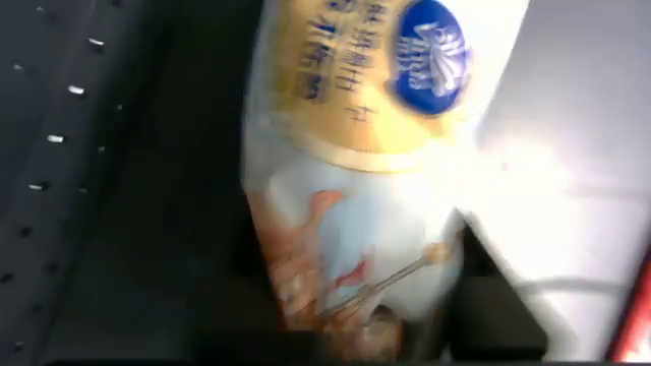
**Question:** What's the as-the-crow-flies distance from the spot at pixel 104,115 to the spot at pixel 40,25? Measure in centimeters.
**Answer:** About 4.6 centimeters.

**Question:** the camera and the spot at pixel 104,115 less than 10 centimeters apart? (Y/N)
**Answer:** N.

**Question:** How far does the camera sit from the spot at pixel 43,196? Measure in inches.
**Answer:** About 6.9 inches.

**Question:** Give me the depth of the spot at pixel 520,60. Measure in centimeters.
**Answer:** About 16.3 centimeters.

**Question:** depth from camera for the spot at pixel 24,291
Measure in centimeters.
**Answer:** About 19.0 centimeters.

